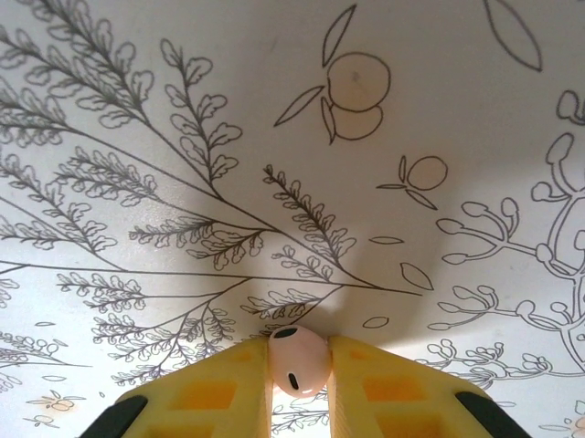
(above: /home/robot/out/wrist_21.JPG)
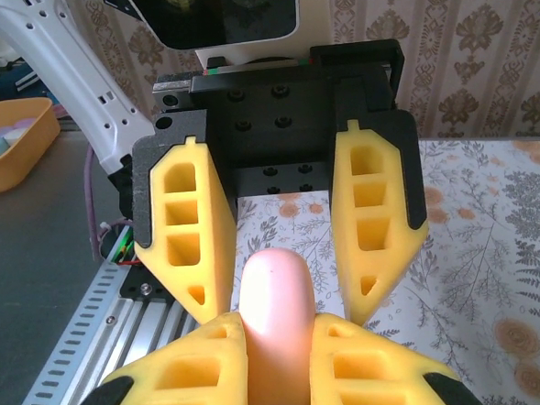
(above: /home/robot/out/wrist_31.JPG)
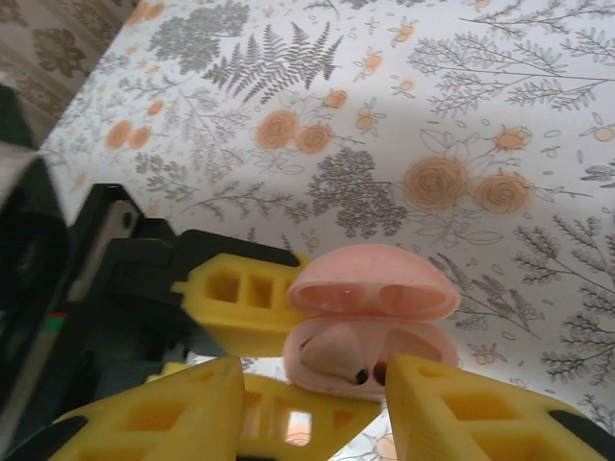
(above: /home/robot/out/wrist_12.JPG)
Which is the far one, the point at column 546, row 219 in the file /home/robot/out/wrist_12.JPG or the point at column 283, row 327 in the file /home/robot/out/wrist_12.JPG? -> point at column 546, row 219 in the file /home/robot/out/wrist_12.JPG
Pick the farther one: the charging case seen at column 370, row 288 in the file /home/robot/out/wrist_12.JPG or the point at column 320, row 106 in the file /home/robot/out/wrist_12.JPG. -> point at column 320, row 106 in the file /home/robot/out/wrist_12.JPG
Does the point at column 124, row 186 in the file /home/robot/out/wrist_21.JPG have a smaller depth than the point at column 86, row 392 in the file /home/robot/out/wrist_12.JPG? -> yes
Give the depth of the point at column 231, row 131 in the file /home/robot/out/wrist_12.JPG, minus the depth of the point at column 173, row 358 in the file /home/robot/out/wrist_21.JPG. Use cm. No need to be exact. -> 25
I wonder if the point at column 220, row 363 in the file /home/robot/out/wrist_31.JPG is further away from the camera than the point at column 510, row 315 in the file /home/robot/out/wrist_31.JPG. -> no
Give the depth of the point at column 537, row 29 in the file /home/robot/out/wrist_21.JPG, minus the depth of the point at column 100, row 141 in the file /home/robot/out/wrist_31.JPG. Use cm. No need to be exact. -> -32
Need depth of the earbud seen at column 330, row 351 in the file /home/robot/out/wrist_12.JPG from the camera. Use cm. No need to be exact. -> 10
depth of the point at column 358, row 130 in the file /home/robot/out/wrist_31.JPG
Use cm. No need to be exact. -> 12
